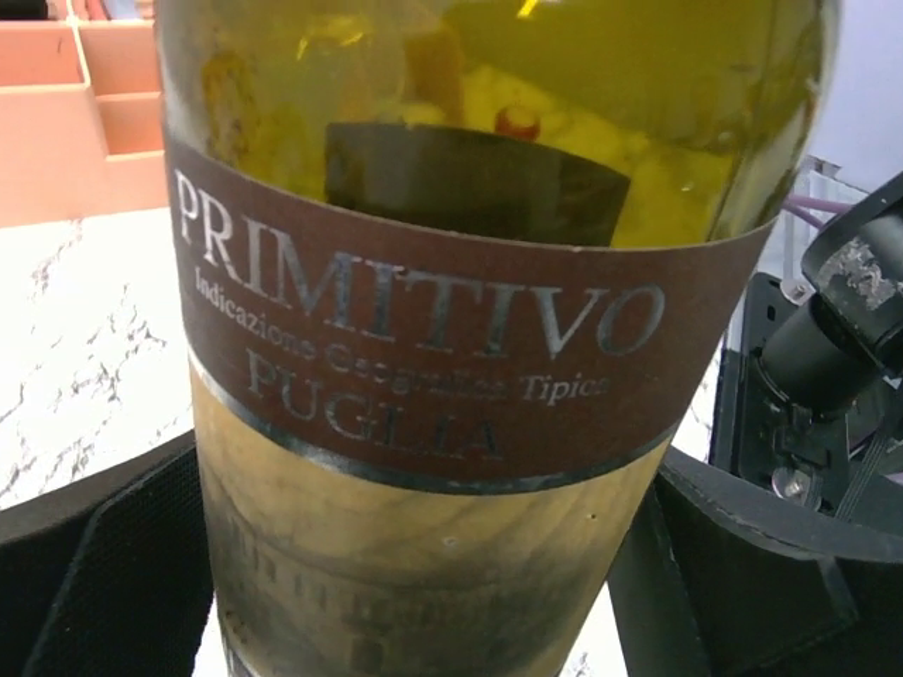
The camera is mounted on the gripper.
- fingertips to the dark labelled bottle under 5 centimetres? True or false?
- False.
